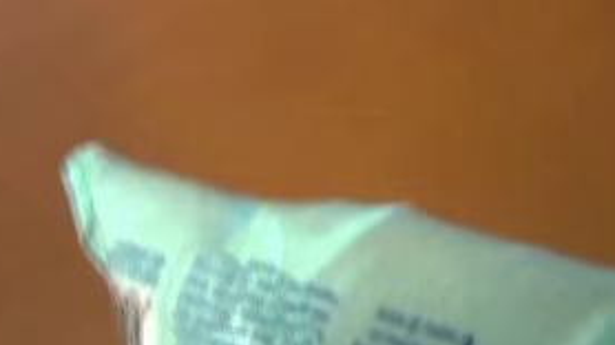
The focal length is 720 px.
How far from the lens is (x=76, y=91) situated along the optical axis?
239 millimetres

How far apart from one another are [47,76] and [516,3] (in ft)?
0.502

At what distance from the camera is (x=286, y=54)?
244 millimetres

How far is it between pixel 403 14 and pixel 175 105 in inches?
3.14

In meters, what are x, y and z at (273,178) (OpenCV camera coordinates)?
(-0.010, 0.002, 0.250)

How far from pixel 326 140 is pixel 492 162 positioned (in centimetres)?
6.2

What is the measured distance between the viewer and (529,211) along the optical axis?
26.4cm

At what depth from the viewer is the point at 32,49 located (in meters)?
0.236

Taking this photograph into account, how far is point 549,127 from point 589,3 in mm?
47

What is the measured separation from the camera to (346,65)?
0.811ft

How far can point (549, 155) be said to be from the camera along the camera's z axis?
10.30 inches

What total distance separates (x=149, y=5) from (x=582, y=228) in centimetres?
17.2

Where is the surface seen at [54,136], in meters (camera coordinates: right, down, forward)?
(-0.075, -0.010, 0.240)

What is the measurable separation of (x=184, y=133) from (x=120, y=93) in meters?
0.022

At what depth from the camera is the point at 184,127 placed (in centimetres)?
24.4

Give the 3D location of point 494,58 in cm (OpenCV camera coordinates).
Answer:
(6.7, -4.1, 25.3)

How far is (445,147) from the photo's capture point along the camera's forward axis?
25.6 centimetres

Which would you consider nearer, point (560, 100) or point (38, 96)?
point (38, 96)

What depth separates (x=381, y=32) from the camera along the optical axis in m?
0.247
